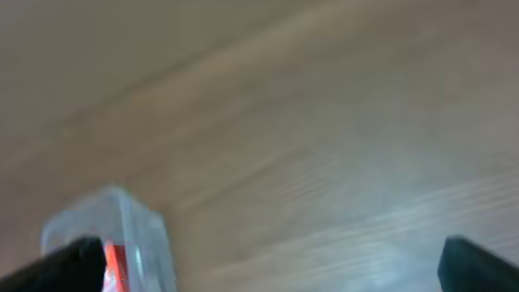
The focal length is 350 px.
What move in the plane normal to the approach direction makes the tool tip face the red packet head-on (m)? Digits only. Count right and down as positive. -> -0.177, 0.257
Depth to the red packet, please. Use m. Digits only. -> 0.409
